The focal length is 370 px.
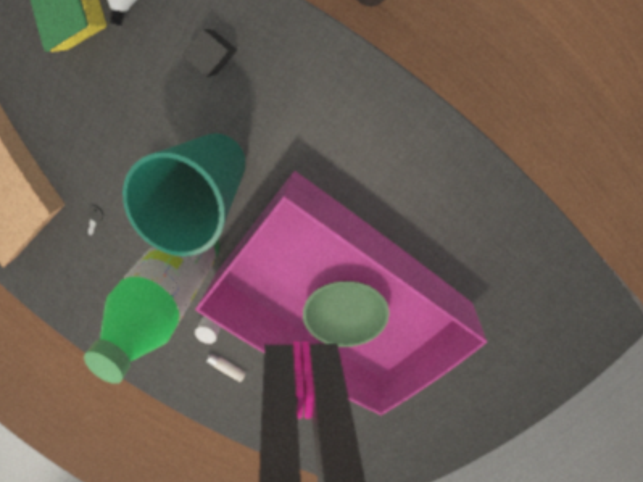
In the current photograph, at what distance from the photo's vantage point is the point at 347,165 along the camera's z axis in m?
0.312

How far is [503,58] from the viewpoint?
2.823ft

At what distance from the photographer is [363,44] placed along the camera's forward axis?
0.859 ft

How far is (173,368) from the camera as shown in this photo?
46.8 centimetres

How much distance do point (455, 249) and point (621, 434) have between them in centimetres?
38.9

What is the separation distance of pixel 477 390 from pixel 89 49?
60.1 cm

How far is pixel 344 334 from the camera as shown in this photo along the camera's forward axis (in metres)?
0.388

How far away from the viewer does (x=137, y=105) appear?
29.4 cm

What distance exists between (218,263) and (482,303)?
0.283m

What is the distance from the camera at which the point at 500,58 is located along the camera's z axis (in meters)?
0.861

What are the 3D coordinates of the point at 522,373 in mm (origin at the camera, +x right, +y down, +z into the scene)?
(270, 181, 431)

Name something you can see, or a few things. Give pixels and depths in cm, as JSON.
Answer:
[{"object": "key", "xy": [94, 216], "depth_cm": 35.4}, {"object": "bowl", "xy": [345, 313], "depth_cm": 38.2}, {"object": "bin", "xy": [318, 260], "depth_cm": 35.7}, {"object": "bottle", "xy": [147, 308], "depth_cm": 23.9}, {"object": "cup", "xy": [182, 194], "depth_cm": 29.5}, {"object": "cap", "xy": [207, 331], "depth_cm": 39.3}]

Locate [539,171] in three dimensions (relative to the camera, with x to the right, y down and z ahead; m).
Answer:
(0.679, -0.191, 1.010)

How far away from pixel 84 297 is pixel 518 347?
55.6 centimetres

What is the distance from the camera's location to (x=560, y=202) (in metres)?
1.052
